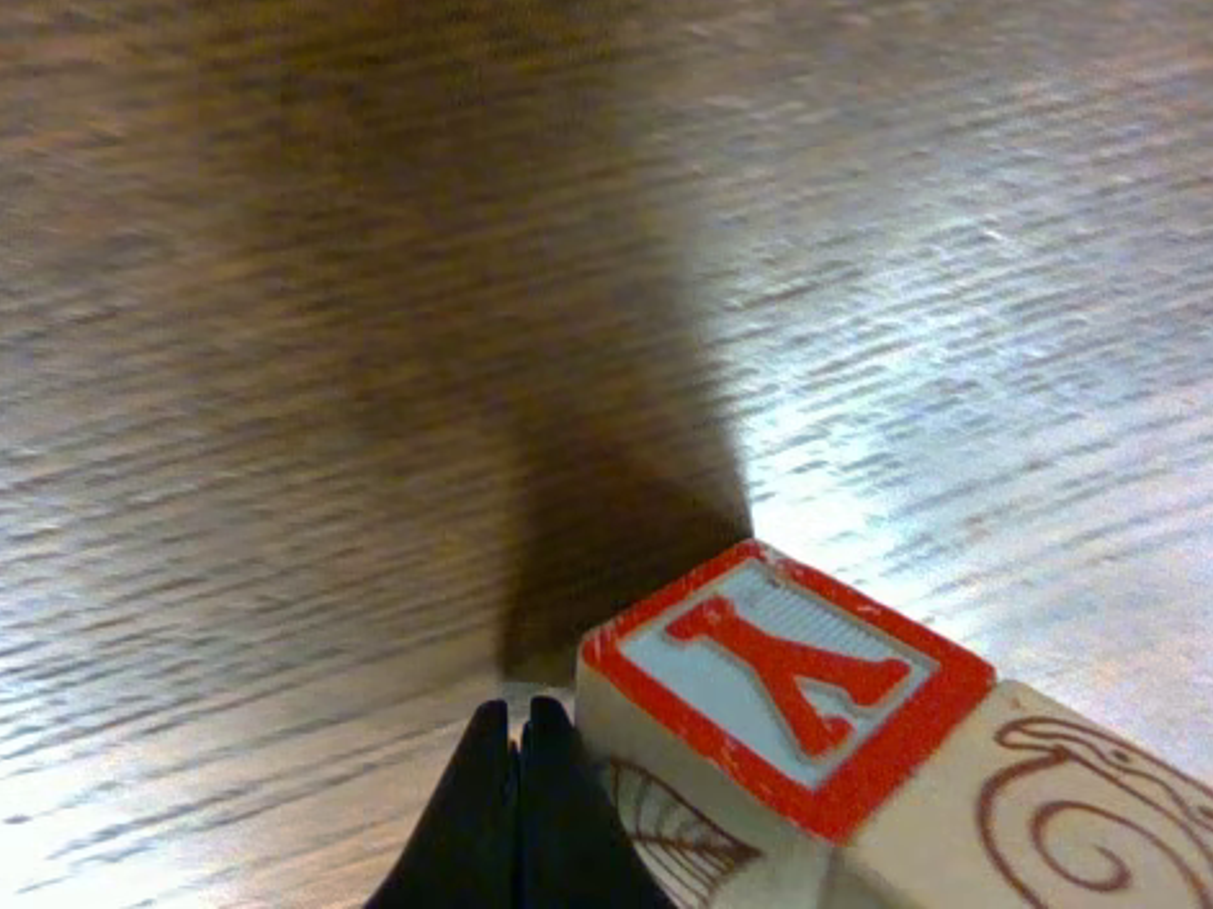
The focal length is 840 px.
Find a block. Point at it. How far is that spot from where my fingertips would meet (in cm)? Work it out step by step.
Where the fingertips would meet: at (521, 743), depth ≈ 9.5 cm
Block: at (771, 699), depth ≈ 8.3 cm
Ahead = object depth - fingertip depth = 8.3 - 9.5 = -1.2 cm
Right of the fingertips ≈ 2.5 cm
Down from the fingertips ≈ -0.9 cm
Distance = sqrt(ahead^2 + right^2 + down^2) = sqrt((-1.2)^2 + 2.5^2 + (-0.9)^2) = 2.9 cm
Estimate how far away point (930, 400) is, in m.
0.097
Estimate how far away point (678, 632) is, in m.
0.091
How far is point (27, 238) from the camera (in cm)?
6.5
